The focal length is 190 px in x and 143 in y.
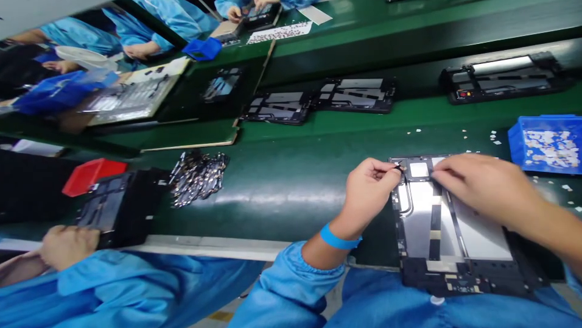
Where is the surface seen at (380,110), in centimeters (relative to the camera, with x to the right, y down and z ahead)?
(23.0, -18.5, 45.7)

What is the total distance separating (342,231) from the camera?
286 mm

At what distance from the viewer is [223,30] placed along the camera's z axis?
3.449 feet

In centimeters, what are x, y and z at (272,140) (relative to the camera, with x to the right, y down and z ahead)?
(-4.9, -9.4, 62.4)

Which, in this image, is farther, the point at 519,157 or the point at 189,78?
the point at 189,78

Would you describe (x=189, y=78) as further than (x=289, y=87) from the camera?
Yes

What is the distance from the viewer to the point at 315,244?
31.8cm

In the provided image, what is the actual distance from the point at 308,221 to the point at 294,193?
3.71 inches

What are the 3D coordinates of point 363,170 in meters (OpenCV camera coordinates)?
(0.110, 0.015, 0.284)

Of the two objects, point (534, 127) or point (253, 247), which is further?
point (253, 247)

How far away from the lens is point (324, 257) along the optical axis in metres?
0.310

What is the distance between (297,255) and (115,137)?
3.422 ft

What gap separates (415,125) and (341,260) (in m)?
0.402

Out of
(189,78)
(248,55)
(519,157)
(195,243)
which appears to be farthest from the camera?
(189,78)

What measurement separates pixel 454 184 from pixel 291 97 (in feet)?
1.908

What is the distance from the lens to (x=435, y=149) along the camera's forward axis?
363 mm

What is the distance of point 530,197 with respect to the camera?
139 mm

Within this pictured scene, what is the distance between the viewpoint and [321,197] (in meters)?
0.468

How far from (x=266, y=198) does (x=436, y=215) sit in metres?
0.402

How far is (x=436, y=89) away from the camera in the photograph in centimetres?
40.8

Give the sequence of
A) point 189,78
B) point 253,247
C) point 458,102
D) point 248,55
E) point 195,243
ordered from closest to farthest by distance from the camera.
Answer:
1. point 458,102
2. point 253,247
3. point 195,243
4. point 248,55
5. point 189,78

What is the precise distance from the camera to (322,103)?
55.8 cm

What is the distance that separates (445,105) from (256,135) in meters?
0.562
